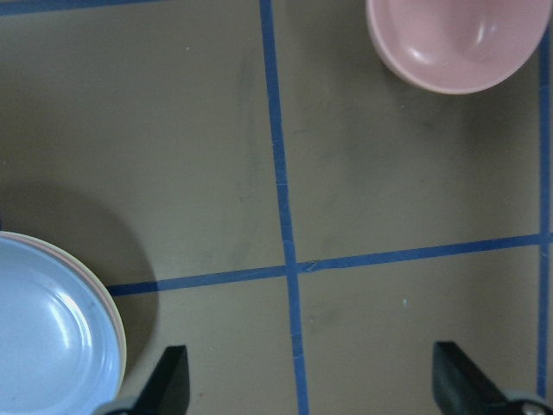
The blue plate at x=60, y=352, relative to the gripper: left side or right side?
I'd say left.
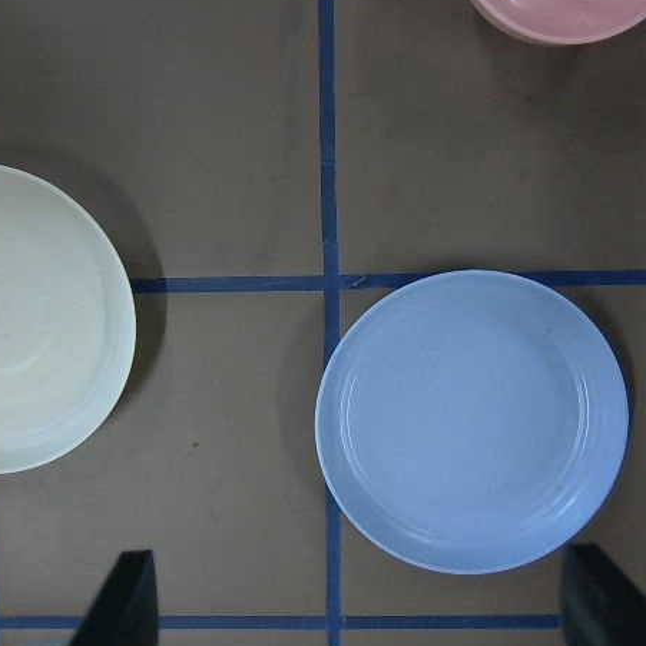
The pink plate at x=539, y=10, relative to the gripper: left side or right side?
I'd say right.
